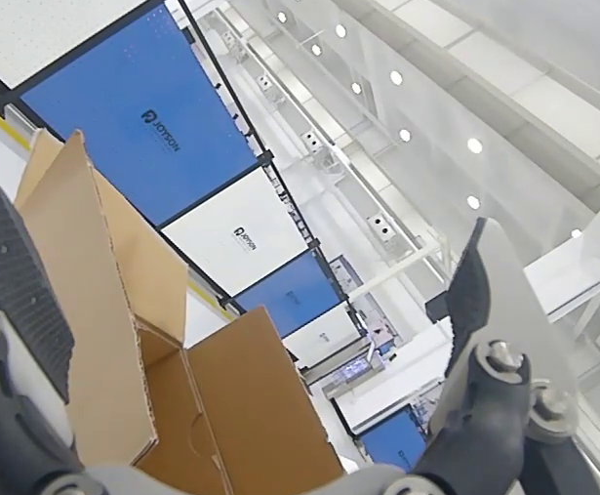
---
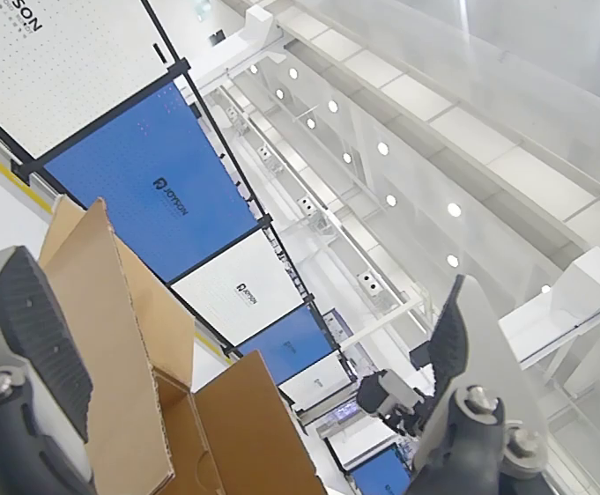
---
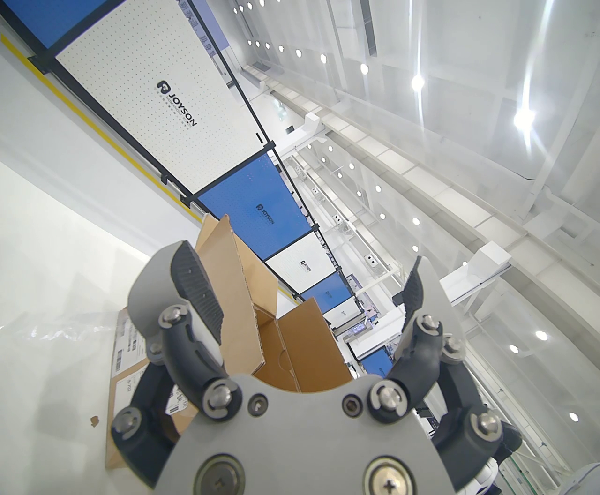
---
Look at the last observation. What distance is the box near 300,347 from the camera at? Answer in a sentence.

As far as I can tell, the box near 300,347 is 1.7 ft from the camera.

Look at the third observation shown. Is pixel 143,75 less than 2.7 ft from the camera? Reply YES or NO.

NO

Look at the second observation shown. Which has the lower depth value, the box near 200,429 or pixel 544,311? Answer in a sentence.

The box near 200,429 and pixel 544,311 differ in depth, and the closer of them is the box near 200,429.

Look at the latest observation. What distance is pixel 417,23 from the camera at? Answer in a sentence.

The distance between the camera and pixel 417,23 comes out to 11.6 ft.

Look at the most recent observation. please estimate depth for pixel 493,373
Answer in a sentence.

Pixel 493,373 lies at roughly 18.2 ft from the camera.

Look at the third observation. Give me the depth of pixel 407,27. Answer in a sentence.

The estimated depth of pixel 407,27 from the camera is 12.3 ft.

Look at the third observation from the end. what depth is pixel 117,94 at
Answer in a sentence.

The estimated depth of pixel 117,94 from the camera is 8.3 ft.

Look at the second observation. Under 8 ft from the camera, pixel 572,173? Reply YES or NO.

NO

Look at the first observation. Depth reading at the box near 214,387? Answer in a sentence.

Along the camera's viewing axis, the box near 214,387 is 1.9 ft out.

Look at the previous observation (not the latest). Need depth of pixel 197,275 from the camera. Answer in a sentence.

The depth of pixel 197,275 is 11.6 ft.

